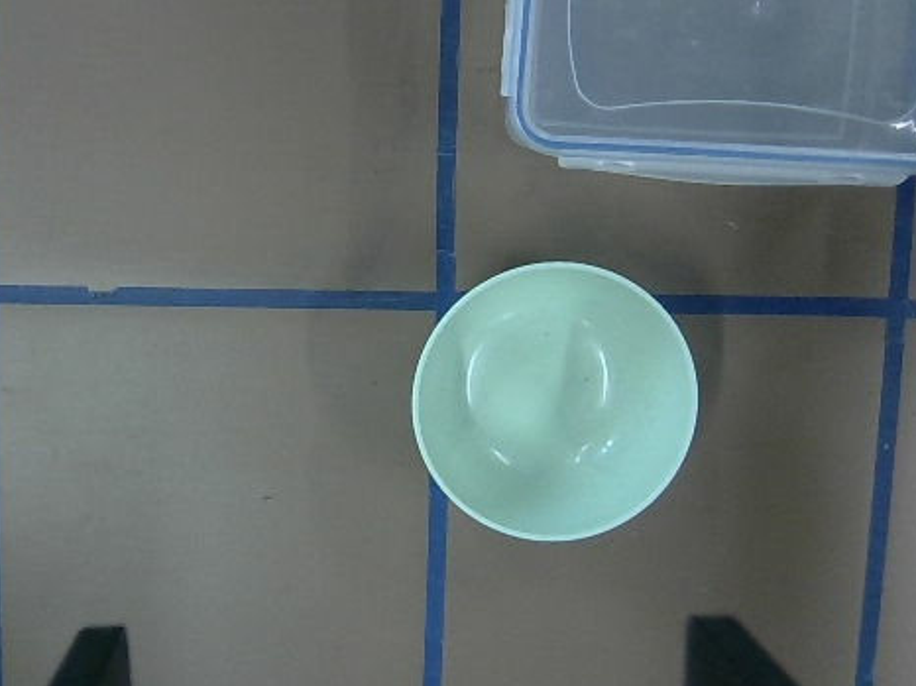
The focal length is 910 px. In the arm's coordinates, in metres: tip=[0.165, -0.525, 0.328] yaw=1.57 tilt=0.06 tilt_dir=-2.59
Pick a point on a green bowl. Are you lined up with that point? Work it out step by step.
Green bowl: pixel (555, 382)
Spot straight below the gripper: (380, 396)
Error right in the image: about 0.092 m
Error up in the image: about 0.007 m
Image right, in the arm's axes = (cos(yaw), sin(yaw)) = (cos(1.57), sin(1.57)) = (0.001, 1.000)
Image up, in the arm's axes = (-sin(yaw), cos(yaw)) = (-1.000, 0.001)
Move = error right * image right + error up * image up = 0.092 * (0.001, 1.000) + 0.007 * (-1.000, 0.001) = (-0.007, 0.092) m
Goal = tip + move = (0.165, -0.525) + (-0.007, 0.092) = (0.158, -0.433) m
Distance to move = sqrt((-0.007)^2 + 0.092^2) = 0.092 m
Lined up (within 0.02 m)? 0.092 >= 0.02, so no
